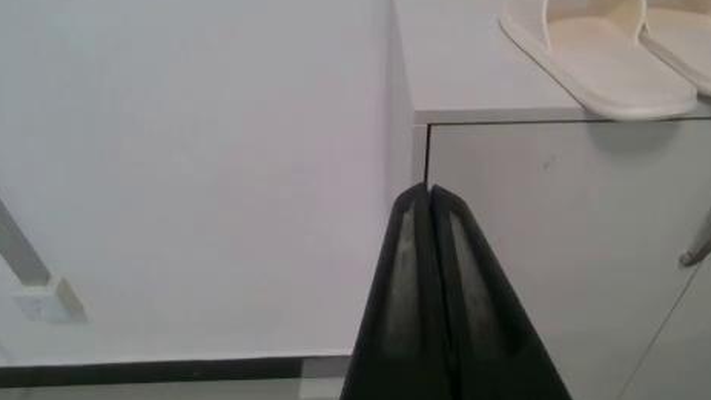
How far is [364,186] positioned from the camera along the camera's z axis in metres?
0.64

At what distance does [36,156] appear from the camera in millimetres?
612

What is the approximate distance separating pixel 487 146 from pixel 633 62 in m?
0.10

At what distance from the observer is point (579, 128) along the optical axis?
0.30 metres

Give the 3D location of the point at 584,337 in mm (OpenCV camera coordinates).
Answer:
(216, 129, 451)

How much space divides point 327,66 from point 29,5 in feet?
0.96

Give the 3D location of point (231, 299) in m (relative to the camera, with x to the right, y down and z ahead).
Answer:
(-0.186, 0.150, 0.764)

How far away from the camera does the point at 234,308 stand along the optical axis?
0.78 m

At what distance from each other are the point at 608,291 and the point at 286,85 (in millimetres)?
388

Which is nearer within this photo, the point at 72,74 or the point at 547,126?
the point at 547,126

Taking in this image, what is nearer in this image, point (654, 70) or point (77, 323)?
point (654, 70)

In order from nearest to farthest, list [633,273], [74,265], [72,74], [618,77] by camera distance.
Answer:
[618,77], [633,273], [72,74], [74,265]

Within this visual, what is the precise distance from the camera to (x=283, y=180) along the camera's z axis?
63.3 centimetres

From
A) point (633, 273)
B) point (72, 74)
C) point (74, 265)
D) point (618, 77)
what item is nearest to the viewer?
point (618, 77)

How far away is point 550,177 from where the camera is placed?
32.9 centimetres

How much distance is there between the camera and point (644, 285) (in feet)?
1.34

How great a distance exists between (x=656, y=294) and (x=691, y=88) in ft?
0.70

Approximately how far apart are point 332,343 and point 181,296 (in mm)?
253

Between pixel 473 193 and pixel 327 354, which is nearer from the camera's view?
pixel 473 193

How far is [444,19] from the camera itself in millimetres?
400

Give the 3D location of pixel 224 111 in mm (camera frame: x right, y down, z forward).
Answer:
(-146, -99, 582)

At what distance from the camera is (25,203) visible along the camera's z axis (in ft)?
2.14

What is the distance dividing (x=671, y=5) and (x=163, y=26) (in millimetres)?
460
